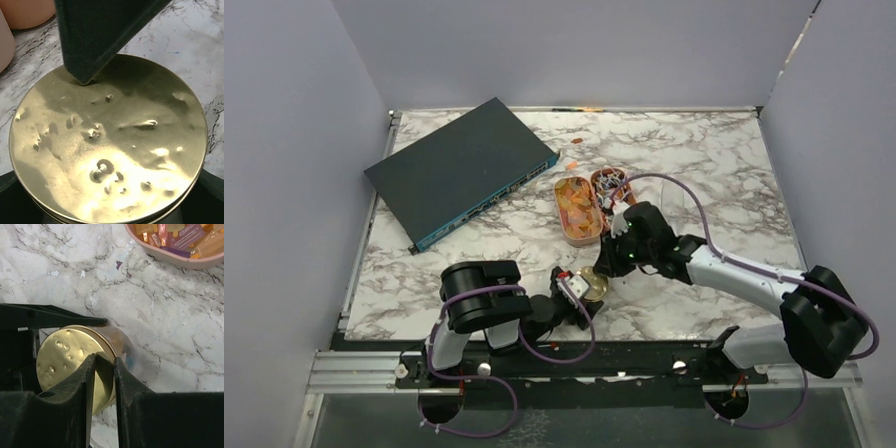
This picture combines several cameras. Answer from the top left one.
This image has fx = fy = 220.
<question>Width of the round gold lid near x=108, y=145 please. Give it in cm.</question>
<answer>7.8cm.</answer>
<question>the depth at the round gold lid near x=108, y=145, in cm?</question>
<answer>8.7cm.</answer>
